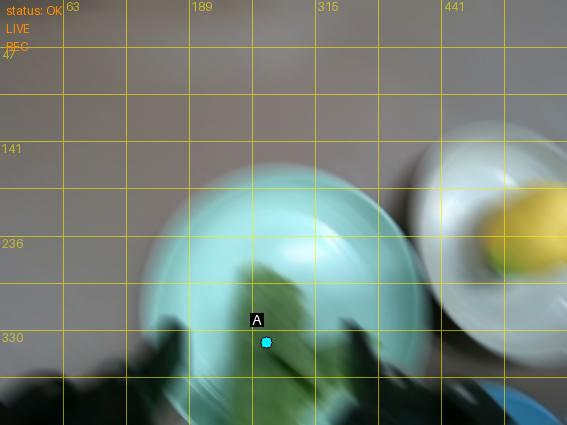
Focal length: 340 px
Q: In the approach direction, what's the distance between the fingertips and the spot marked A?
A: 0.071 metres
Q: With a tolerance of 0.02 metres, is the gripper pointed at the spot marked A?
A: no
